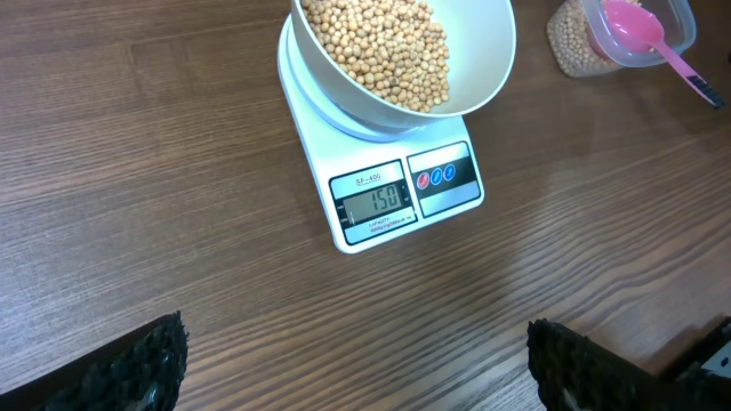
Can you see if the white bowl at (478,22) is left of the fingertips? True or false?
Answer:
False
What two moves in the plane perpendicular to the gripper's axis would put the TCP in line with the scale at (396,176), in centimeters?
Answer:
2.5 cm to the right, then 4.2 cm down
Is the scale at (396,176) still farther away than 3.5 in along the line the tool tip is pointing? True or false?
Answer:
True
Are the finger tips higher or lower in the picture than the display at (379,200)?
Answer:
Lower
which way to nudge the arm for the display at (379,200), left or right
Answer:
Right
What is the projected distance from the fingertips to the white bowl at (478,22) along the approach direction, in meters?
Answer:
Roughly 0.262 m
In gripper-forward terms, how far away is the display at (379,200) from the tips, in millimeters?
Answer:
Roughly 203 mm
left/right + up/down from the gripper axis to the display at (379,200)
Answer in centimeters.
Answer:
1.0 cm to the right, then 5.7 cm down
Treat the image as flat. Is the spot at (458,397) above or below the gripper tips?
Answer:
Below
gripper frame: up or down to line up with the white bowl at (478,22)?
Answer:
Up
